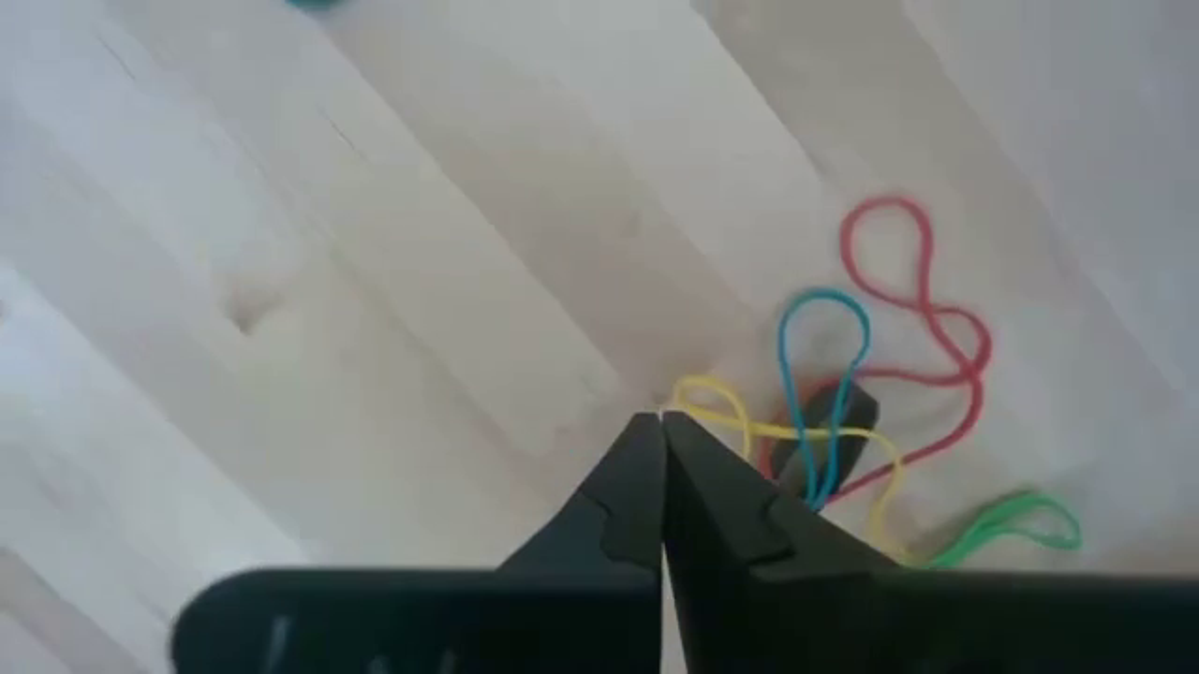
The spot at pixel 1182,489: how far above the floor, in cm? 0.0 cm.
